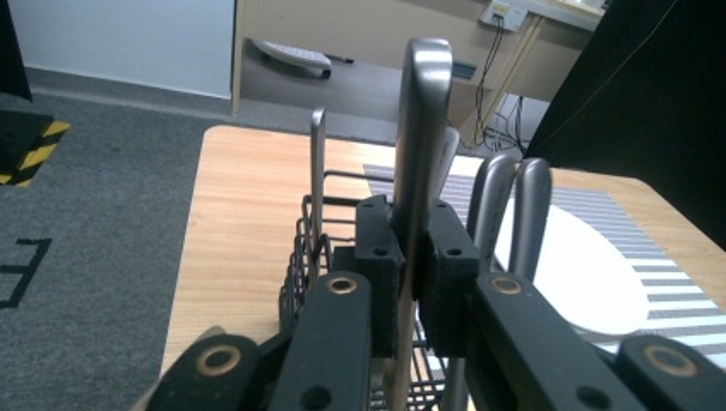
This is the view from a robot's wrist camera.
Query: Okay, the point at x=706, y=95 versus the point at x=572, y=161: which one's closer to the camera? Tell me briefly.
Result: The point at x=706, y=95 is in front.
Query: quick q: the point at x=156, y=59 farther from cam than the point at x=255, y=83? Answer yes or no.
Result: no
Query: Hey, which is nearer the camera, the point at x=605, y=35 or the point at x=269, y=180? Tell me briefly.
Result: Closer: the point at x=269, y=180
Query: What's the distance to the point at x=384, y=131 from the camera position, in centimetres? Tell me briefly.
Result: Approximately 181 cm.
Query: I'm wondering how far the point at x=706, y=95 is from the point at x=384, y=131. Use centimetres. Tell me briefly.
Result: 121 cm
